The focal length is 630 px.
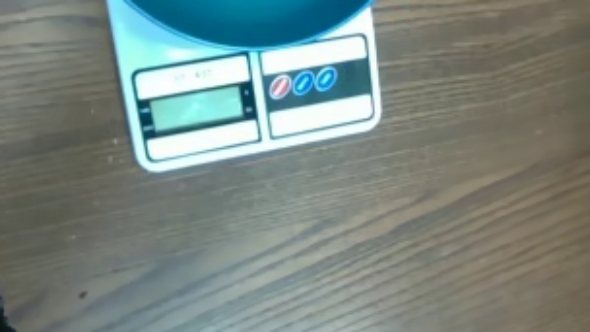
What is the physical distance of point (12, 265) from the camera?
382mm

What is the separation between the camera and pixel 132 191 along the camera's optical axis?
0.39m

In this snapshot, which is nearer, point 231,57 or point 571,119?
point 231,57

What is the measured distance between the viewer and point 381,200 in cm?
42.5

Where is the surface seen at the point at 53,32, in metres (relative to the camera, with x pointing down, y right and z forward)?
(-0.077, -0.139, 0.362)

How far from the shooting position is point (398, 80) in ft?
1.35

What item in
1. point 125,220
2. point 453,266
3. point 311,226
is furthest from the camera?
point 453,266

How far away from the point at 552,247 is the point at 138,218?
0.954 feet

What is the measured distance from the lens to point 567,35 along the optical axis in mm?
433

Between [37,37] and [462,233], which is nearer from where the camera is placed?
[37,37]

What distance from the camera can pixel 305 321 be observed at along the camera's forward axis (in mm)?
428

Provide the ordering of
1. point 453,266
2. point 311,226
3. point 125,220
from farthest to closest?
point 453,266 > point 311,226 > point 125,220

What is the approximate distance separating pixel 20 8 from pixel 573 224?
1.305 feet

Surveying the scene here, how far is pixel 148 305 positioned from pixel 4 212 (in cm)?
10.1

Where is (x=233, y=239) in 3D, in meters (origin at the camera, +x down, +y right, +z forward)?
(0.046, -0.038, 0.408)

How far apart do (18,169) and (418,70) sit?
0.25 meters

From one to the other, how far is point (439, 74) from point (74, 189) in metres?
0.24

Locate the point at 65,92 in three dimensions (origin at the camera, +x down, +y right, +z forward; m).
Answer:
(-0.043, -0.134, 0.370)

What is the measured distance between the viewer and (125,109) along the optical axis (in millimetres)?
378

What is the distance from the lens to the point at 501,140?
0.44m

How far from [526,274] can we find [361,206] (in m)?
0.14

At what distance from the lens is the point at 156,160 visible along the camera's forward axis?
375 millimetres

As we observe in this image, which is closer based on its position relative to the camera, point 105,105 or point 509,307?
point 105,105
